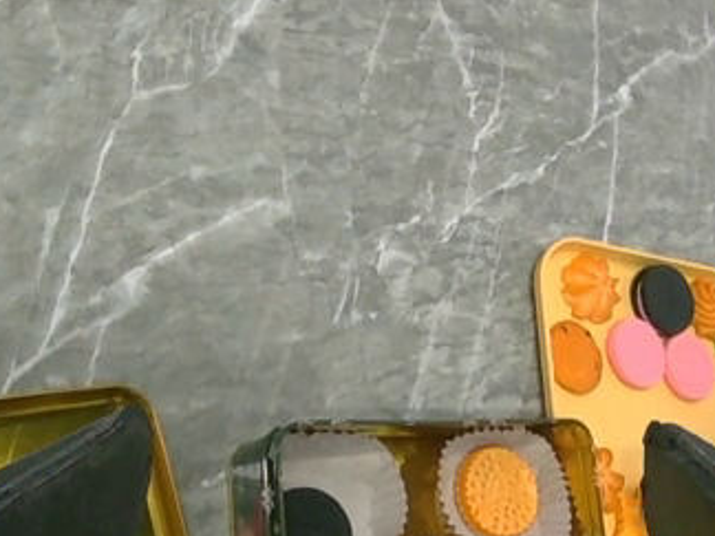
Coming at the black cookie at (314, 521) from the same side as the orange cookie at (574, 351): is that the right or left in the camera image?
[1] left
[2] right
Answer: [2]
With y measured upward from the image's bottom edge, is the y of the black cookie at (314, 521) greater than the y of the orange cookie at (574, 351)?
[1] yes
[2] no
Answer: [2]
